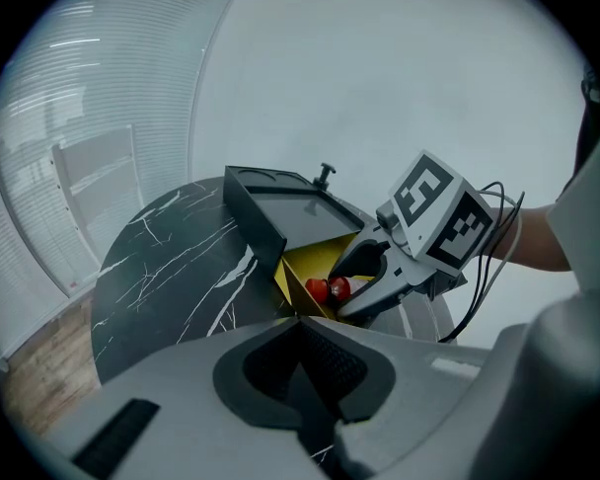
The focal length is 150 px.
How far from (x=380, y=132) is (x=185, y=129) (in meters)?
1.066

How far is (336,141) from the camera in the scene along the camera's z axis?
0.582 m

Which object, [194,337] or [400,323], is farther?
[400,323]

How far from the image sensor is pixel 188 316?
13.4cm

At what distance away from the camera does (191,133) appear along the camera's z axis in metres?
0.701

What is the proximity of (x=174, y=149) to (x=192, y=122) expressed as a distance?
0.203 meters

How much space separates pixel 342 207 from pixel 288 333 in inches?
11.47

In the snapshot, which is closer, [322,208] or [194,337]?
[194,337]

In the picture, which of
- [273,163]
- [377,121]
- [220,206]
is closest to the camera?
[220,206]

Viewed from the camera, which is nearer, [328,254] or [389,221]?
[389,221]

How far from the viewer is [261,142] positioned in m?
0.693

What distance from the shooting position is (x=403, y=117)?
16.84 inches

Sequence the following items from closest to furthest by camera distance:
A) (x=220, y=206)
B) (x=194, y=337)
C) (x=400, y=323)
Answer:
(x=194, y=337), (x=400, y=323), (x=220, y=206)

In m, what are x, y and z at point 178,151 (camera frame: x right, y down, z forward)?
(-0.755, -0.550, 0.691)

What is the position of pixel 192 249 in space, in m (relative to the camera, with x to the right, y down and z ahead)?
(-0.167, 0.014, 0.203)

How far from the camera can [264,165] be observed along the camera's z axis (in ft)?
2.442

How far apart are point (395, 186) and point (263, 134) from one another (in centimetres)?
77.4

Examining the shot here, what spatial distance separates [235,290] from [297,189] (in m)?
0.244

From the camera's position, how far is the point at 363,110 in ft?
1.577

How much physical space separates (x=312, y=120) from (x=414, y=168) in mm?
664

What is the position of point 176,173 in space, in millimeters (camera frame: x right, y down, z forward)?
(-808, -437, 761)

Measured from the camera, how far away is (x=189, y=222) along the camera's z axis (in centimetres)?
24.3

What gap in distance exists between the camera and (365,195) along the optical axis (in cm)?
63.5
